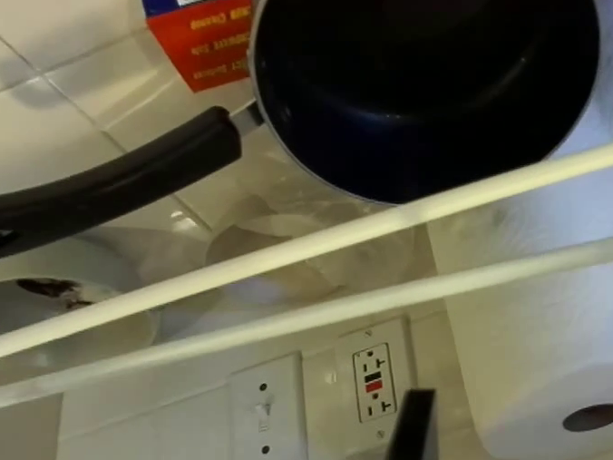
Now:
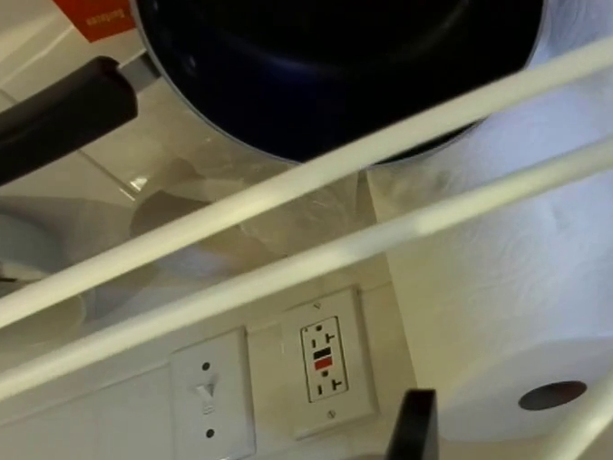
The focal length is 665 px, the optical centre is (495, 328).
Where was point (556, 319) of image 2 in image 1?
[602, 344]
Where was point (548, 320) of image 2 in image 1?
[595, 345]
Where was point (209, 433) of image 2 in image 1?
[265, 449]
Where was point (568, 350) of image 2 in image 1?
[612, 373]
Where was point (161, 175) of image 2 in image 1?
[236, 210]
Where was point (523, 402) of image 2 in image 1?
[567, 423]
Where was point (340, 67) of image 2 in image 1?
[408, 117]
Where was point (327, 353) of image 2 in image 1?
[378, 377]
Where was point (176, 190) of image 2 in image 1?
[247, 225]
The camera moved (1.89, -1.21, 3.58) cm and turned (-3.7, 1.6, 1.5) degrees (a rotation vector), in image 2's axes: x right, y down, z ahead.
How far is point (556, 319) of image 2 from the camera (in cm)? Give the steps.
In image 1: (602, 344)
Lens distortion: small
With the camera's turn undone = (602, 344) rotated by (3.7, -1.6, -1.5) degrees = (583, 299)
Parallax in x = 583 - 556 = 27 px
Pixels from centre = 583 - 495 = 88 px
Depth = (focal length × move right - pixels from centre × move ahead) / parallax = (665 × 1.89 - 88 × 3.58) / 27 = (1256.85 - 315.04) / 27 = 941.81 / 27 = 34.9 cm
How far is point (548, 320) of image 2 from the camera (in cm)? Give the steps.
In image 1: (595, 345)
Lens distortion: small
With the camera's turn undone = (595, 345) rotated by (3.7, -1.6, -1.5) degrees = (576, 300)
Parallax in x = 576 - 548 = 28 px
Pixels from centre = 576 - 495 = 81 px
Depth = (focal length × move right - pixels from centre × move ahead) / parallax = (665 × 1.89 - 81 × 3.58) / 28 = (1256.85 - 289.98) / 28 = 966.87 / 28 = 34.5 cm
